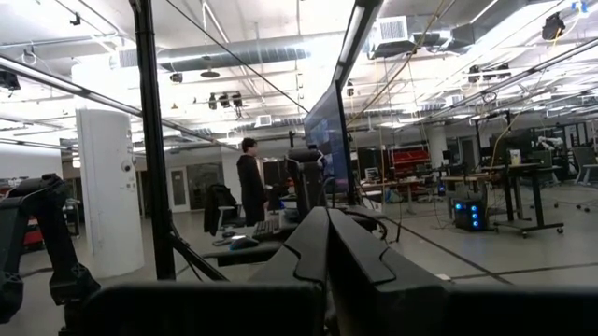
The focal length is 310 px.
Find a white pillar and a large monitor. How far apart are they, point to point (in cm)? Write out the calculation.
White pillar: at (434, 132), depth: about 539.4 cm
Large monitor: at (324, 125), depth: about 135.4 cm
Gap in the image plane: about 235.4 cm
Depth gap = 539.4 - 135.4 = 404.0 cm
Straight-line distance = sqrt(gap in the image plane^2 + depth gap^2) = sqrt(235.4^2 + 404.0^2) = 467.6 cm
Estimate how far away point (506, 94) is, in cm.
524.3
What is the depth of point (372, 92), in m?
5.215
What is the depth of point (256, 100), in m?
5.175
